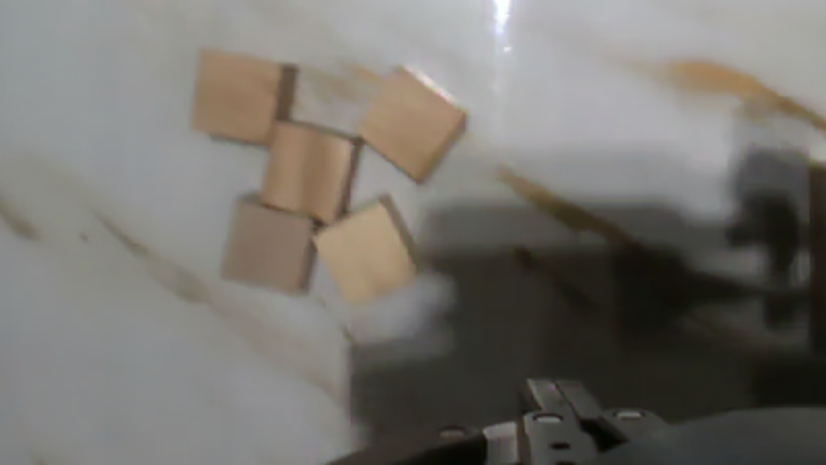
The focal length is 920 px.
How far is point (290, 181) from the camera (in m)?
0.33
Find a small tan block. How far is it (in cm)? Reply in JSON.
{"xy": [413, 125], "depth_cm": 32.6}
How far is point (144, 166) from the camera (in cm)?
36.4
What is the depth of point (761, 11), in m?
0.34
